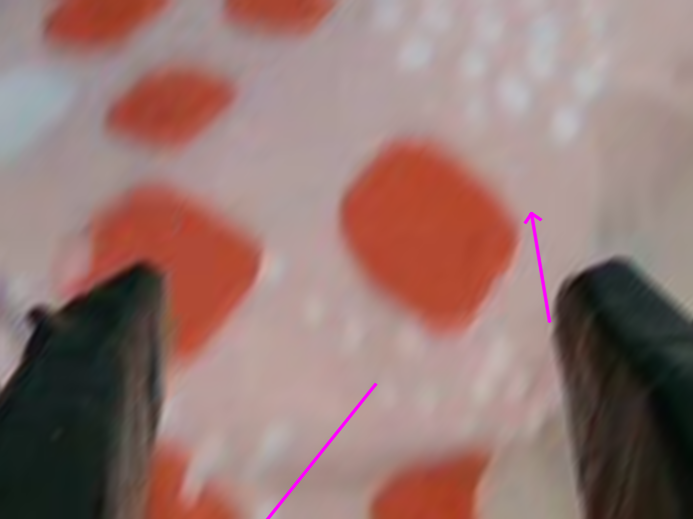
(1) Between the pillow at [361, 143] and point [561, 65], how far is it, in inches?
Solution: 4 inches
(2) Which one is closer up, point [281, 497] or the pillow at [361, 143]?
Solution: point [281, 497]
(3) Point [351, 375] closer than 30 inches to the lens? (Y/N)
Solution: Y
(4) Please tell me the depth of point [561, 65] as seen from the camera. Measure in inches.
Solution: 15 inches
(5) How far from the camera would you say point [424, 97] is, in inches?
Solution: 14 inches
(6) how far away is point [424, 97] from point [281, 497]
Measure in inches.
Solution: 6 inches
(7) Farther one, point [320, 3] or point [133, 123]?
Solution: point [320, 3]
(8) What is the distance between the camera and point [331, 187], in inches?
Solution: 13 inches
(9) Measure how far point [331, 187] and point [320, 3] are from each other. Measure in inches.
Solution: 4 inches
